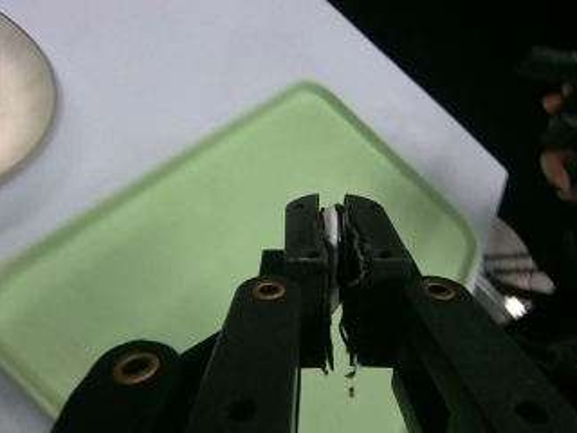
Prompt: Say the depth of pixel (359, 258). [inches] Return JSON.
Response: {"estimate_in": 3.3}

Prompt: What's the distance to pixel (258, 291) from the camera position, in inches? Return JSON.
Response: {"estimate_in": 2.9}

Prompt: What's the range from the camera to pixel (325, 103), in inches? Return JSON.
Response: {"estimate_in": 17.4}

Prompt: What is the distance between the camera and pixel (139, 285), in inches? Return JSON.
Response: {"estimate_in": 9.7}

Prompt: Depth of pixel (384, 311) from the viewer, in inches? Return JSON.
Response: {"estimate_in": 3.2}

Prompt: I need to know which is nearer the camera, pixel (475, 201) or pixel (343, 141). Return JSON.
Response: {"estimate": "pixel (343, 141)"}

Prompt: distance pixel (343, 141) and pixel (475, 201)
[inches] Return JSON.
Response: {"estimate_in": 8.0}

